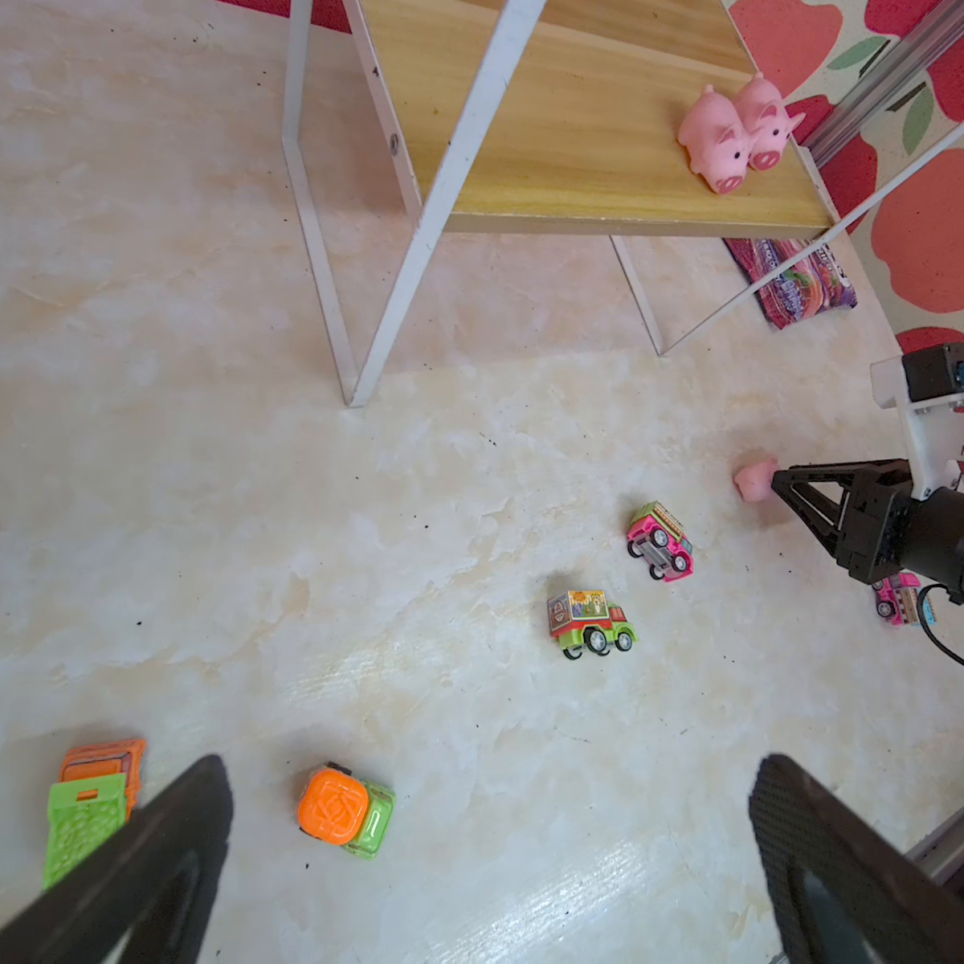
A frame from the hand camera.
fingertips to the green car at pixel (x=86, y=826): 9 inches
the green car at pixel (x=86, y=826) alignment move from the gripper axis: left by 6 inches, down by 5 inches
